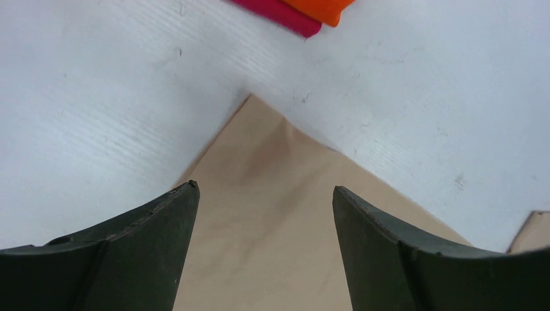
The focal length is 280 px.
The tan cloth near (264, 265) sits 26.6 cm from the camera.
